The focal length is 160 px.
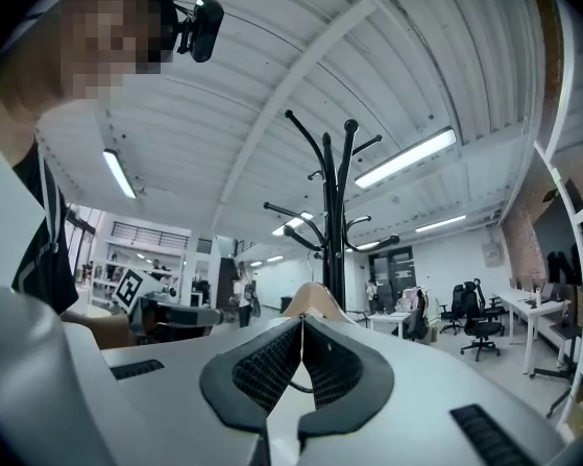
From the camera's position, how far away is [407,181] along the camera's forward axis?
1950 mm

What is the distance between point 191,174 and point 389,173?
2.858 m

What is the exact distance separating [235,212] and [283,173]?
1.698 m

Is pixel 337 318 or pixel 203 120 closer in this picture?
pixel 337 318

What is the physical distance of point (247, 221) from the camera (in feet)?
13.103

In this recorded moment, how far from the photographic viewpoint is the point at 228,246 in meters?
4.481

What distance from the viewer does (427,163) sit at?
1684 millimetres

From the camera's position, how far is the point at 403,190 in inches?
94.56

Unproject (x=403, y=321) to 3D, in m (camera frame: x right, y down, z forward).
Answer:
(1.689, 1.342, 1.853)

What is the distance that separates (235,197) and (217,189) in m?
0.371

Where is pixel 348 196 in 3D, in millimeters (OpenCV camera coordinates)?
(1054, -683, 2763)

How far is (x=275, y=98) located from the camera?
1079mm

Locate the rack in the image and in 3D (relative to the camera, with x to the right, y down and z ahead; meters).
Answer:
(334, 216), at (0.095, -0.038, 0.342)

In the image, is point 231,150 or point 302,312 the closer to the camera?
point 302,312

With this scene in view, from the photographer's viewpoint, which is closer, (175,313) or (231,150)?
(175,313)

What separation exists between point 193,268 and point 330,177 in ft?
13.317

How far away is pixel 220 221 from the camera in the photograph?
3.980m

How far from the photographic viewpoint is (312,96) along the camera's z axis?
1.215 m
